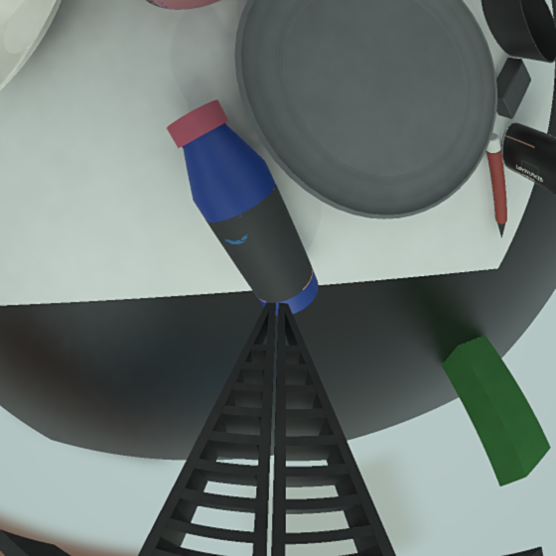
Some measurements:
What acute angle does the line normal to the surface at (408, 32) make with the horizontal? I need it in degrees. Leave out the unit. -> 90
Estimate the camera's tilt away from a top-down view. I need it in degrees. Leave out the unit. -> 40
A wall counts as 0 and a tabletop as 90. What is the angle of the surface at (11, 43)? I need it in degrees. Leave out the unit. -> 90
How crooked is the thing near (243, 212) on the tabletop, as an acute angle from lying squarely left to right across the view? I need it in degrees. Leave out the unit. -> 67
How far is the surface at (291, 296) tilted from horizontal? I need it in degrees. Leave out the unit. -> 7
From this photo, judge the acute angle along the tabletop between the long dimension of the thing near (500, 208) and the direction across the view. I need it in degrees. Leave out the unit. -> 51
